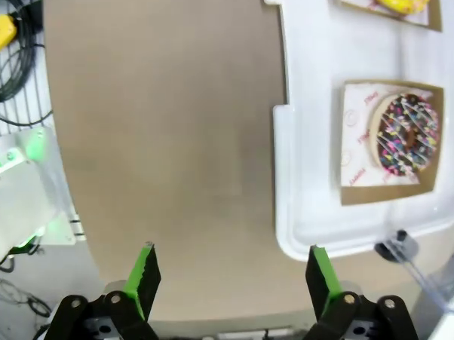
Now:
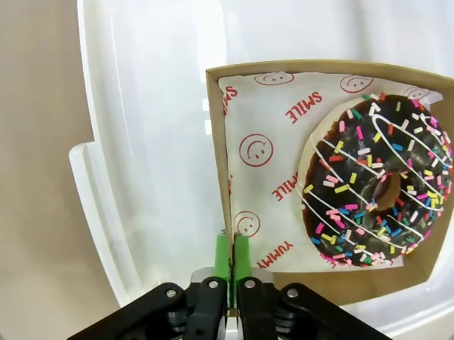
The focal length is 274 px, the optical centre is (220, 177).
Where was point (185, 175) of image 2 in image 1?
[318, 129]
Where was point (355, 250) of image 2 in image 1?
[398, 163]
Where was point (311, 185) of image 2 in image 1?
[380, 132]
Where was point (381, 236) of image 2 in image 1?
[408, 157]
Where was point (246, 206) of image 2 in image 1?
[346, 148]
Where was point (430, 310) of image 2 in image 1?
[432, 224]
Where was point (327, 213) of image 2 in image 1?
[387, 144]
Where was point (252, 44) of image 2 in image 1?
[351, 66]
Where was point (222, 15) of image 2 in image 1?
[340, 50]
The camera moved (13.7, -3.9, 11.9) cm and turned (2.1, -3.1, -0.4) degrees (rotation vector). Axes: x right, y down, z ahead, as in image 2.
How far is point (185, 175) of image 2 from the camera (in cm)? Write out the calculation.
Same point in image 1: (318, 129)
Lens distortion: too large to triangulate
Depth: about 15.0 cm
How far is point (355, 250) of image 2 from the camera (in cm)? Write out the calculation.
Same point in image 1: (398, 163)
Lens distortion: too large to triangulate
Depth: about 12.3 cm
